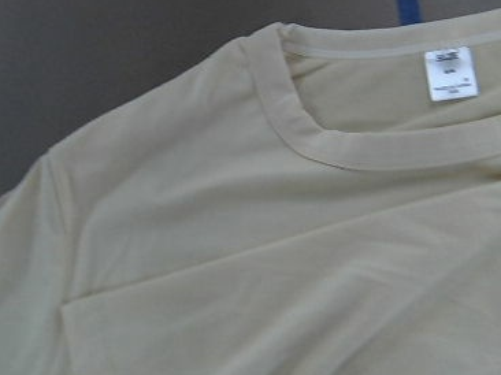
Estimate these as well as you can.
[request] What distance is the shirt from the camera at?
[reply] 0.304 meters
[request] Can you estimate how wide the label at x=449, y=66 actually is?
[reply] 0.022 meters
